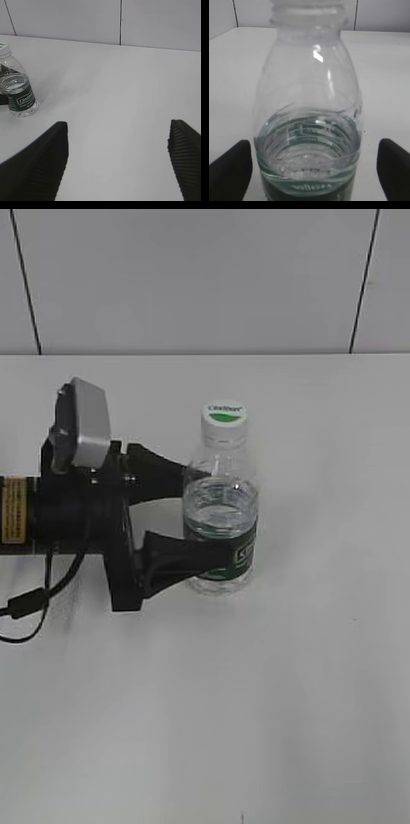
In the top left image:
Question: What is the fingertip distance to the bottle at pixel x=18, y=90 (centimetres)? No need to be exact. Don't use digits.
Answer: Thirty-eight centimetres.

